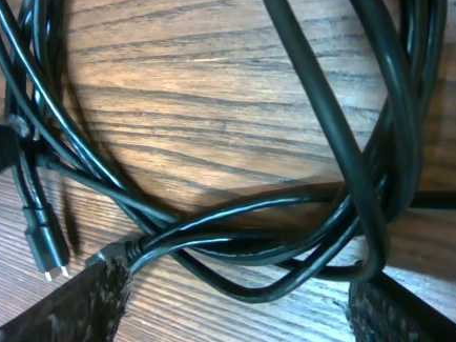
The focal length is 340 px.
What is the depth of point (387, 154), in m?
0.087
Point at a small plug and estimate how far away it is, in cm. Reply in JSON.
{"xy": [45, 237], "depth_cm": 15.7}
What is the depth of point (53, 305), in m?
0.066
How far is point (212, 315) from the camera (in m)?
0.138
